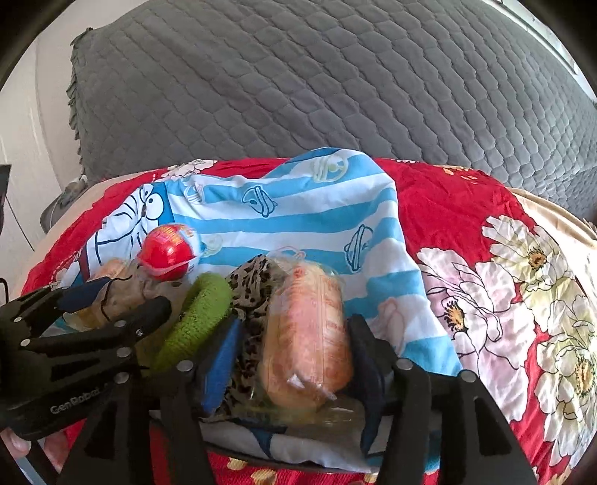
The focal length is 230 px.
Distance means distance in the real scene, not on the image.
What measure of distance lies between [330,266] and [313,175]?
0.286 feet

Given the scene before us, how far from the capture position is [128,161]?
1.431ft

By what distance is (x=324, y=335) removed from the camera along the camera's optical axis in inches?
3.86

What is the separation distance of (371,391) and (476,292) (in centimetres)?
14.0

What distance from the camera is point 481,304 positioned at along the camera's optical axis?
0.441ft

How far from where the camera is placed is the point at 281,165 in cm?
23.6

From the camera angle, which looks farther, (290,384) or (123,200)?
(123,200)

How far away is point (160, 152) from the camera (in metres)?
0.427

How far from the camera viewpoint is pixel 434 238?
0.629ft

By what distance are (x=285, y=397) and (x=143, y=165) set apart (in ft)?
1.988

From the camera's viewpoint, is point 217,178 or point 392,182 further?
point 217,178

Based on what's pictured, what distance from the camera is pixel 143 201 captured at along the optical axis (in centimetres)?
23.1

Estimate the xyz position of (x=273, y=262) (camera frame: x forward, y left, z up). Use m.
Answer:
(0.145, 0.016, -0.001)

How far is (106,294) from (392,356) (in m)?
0.187

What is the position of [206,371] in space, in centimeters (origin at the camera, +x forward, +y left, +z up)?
(7.0, 3.3, -4.0)

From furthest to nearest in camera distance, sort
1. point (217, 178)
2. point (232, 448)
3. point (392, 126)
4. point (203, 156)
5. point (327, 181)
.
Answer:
point (203, 156) → point (392, 126) → point (217, 178) → point (327, 181) → point (232, 448)

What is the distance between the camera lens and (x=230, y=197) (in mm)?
228

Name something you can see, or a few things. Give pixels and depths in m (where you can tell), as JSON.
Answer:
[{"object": "red floral quilt", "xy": [485, 280], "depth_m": 0.148}, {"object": "green ring", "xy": [197, 313]}]
